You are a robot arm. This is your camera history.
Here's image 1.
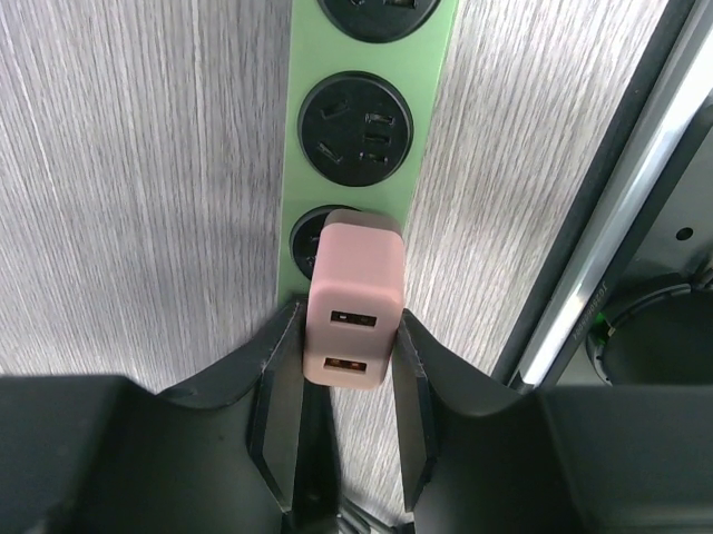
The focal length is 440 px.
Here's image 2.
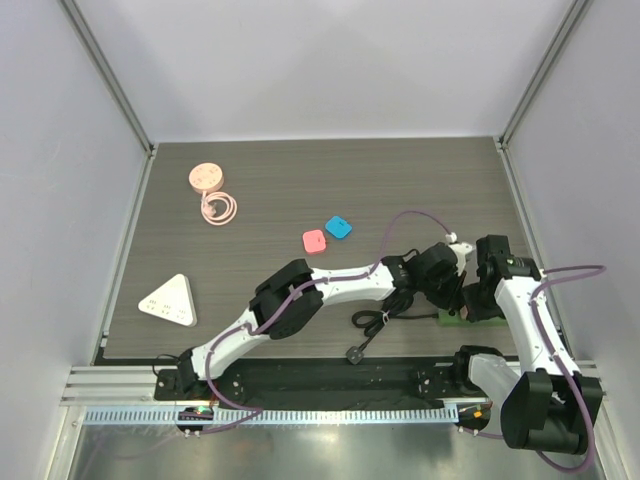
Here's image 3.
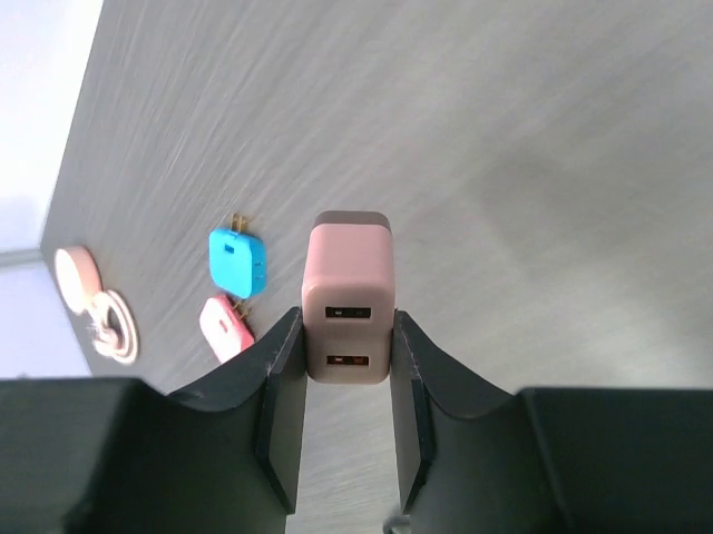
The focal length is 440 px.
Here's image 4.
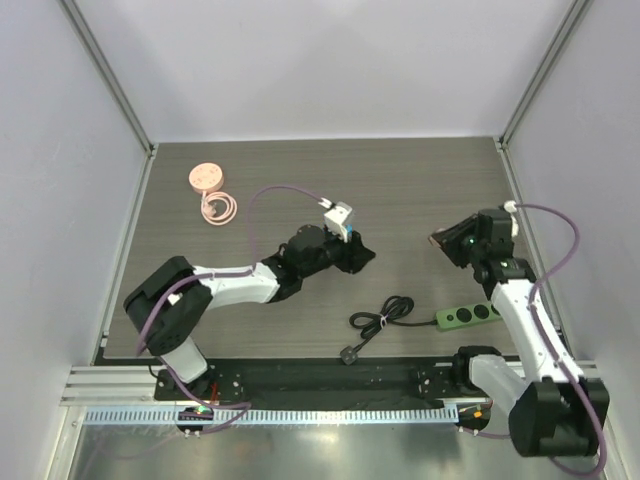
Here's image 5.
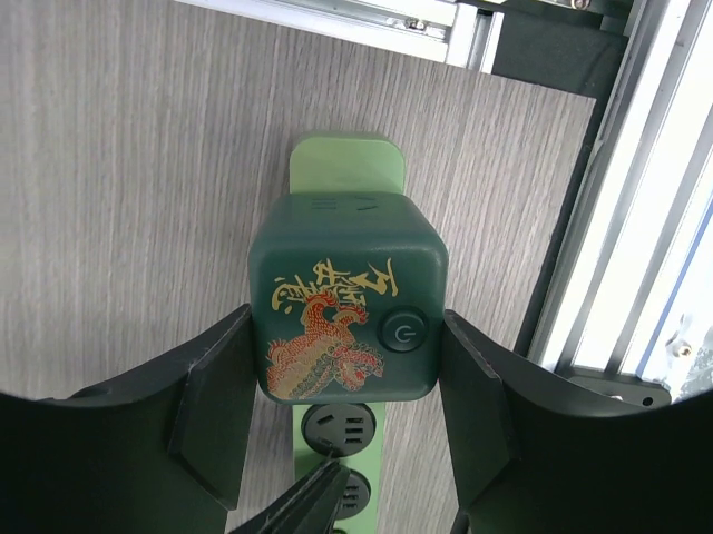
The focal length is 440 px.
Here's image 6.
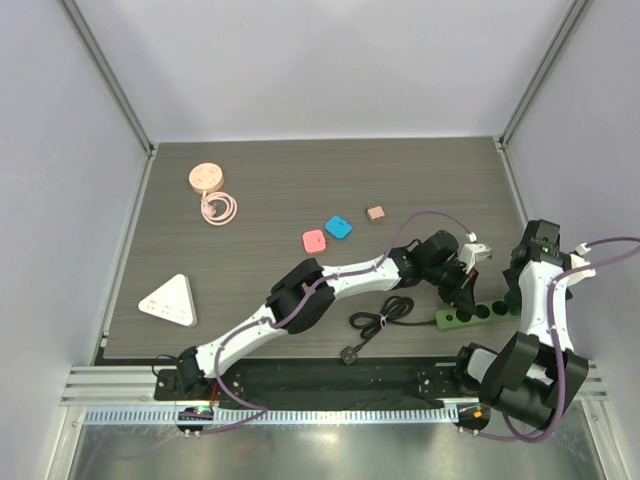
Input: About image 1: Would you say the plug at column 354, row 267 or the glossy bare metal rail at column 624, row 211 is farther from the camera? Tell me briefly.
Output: Probably the glossy bare metal rail.
